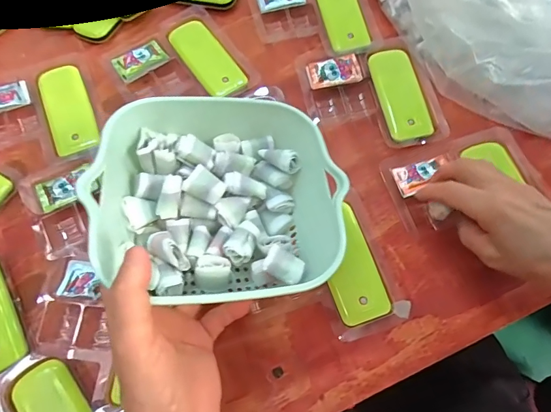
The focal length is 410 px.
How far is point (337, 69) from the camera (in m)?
0.421
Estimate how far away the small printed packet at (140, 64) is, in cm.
43.4
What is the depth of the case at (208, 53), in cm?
43.8
